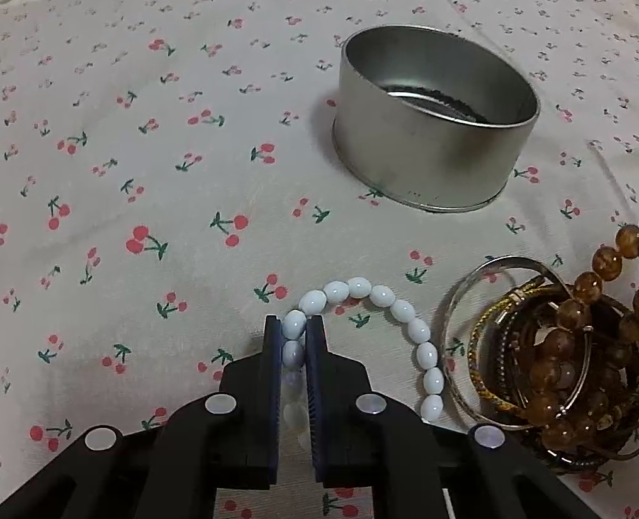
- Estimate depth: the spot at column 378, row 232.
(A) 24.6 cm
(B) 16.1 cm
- B
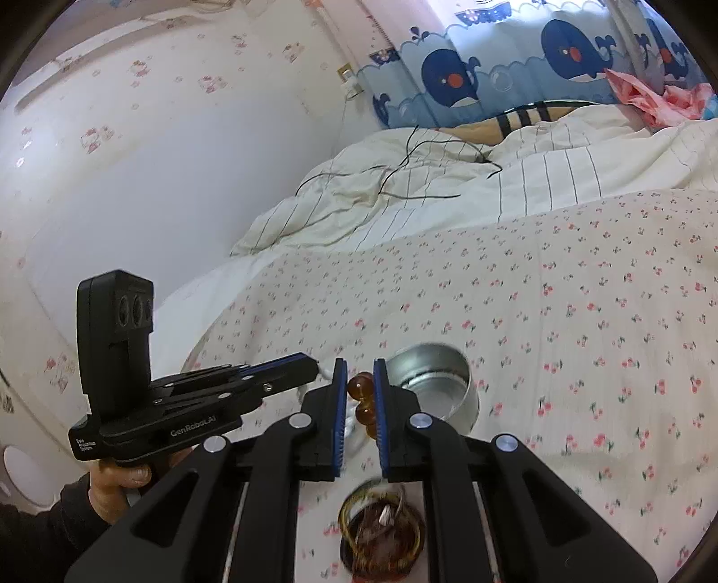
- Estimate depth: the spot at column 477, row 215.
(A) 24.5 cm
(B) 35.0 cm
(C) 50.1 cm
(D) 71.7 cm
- C
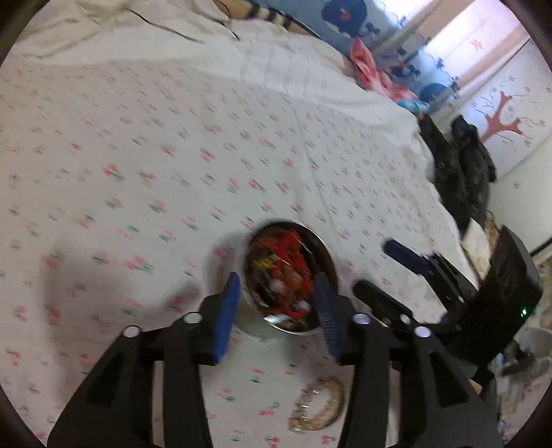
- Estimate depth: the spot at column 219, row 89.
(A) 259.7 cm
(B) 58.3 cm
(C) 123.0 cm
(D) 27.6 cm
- D
